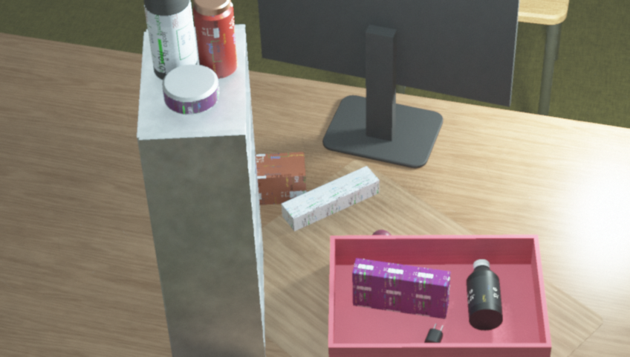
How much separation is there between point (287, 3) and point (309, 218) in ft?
1.374

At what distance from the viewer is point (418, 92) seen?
3.986 meters

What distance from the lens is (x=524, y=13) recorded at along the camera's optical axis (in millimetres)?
3490

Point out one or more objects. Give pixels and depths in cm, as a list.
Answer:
- bottle [484, 297]: 251.8 cm

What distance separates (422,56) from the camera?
107.98 inches

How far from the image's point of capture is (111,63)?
122.22 inches

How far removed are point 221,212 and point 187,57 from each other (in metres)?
0.248

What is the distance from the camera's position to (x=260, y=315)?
7.939 ft

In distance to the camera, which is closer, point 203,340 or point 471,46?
point 203,340

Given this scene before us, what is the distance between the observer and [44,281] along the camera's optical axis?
2.661m

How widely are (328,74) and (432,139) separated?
1.202 m

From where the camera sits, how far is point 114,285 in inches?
104.27

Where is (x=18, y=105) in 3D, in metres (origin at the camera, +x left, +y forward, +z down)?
(0.629, 3.016, -0.155)

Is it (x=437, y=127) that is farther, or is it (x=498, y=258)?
(x=437, y=127)

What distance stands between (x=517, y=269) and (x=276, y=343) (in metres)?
0.473

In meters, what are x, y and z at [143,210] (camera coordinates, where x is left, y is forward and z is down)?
(0.336, 2.784, 0.063)

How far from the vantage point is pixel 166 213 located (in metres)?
2.236

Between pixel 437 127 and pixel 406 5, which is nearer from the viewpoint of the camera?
pixel 406 5
